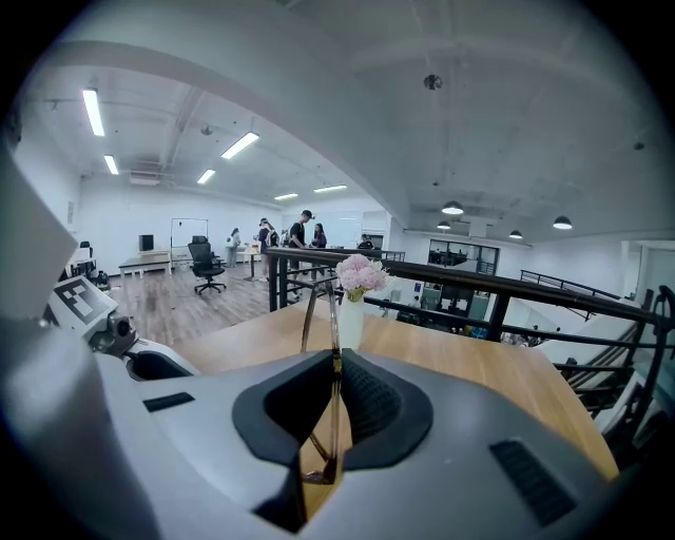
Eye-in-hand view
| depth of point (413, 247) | 5.58 m |
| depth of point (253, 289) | 3.19 m |
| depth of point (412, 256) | 5.62 m |
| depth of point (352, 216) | 4.88 m |
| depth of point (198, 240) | 2.63 m |
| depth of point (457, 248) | 4.90 m |
